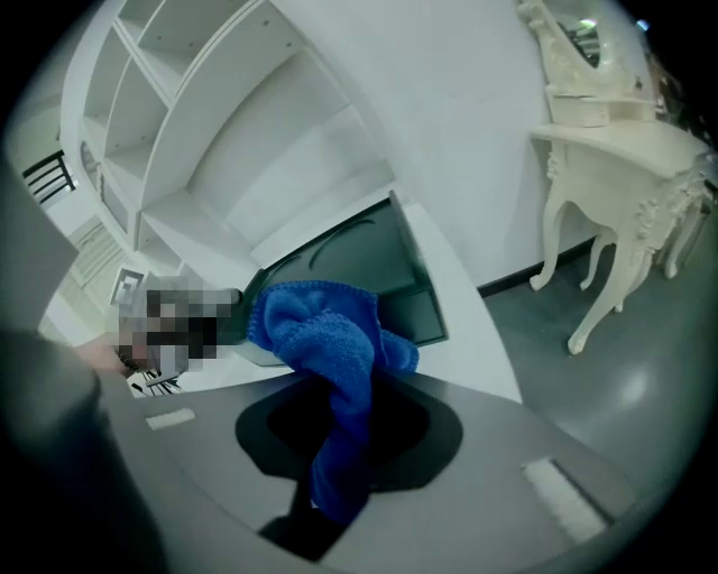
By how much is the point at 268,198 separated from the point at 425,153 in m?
0.57

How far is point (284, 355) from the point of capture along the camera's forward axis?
85mm

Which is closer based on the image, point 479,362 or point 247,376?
point 479,362

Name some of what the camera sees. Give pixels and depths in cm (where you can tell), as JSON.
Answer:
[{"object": "box", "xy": [369, 264]}, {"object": "cloth", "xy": [327, 335], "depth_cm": 8.5}]

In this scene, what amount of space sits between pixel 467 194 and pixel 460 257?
27.9cm

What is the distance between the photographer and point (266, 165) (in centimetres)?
47.4

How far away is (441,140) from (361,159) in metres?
0.26

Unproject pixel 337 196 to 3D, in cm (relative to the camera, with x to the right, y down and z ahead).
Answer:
(-6.7, -28.4, 51.8)

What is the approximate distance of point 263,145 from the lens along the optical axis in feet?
1.39

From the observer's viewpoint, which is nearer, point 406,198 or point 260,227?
point 406,198

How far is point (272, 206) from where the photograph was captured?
0.58 meters

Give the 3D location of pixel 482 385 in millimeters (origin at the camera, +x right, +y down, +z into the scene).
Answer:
(86, 70, 90)

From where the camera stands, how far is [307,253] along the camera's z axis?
213 millimetres

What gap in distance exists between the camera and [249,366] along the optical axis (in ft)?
0.79

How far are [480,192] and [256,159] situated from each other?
0.80m

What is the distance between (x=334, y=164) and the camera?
47.1cm

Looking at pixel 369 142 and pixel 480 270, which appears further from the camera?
pixel 480 270

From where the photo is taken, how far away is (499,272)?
2.361 feet
